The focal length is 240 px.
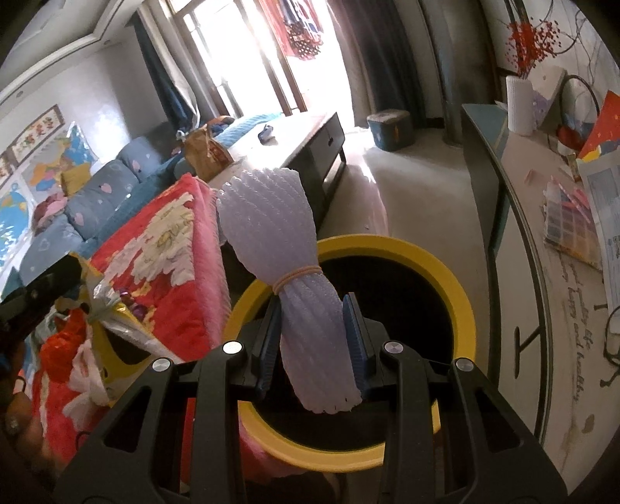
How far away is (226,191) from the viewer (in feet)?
0.454

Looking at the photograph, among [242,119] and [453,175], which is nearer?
[453,175]

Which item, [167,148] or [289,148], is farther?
[167,148]

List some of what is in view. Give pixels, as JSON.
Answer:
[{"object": "white foam net", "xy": [271, 216]}, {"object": "yellow bin", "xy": [457, 280]}]

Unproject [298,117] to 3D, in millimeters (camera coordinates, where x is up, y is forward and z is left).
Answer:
(852, 1419, 75)

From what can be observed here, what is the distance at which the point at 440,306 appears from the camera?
0.724 feet

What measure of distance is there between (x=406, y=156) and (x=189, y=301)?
1.576 m

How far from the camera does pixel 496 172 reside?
0.455 m

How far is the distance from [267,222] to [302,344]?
0.063m

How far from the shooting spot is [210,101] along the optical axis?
2282 mm

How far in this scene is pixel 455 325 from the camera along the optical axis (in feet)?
0.615

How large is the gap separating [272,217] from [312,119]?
134.4cm

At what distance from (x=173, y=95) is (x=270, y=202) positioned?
9.527 ft

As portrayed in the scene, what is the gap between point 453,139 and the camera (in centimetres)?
134.1

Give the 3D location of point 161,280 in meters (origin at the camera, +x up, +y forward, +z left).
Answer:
(-0.048, 0.288, 0.209)

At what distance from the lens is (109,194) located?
192.2cm

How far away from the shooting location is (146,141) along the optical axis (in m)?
2.320
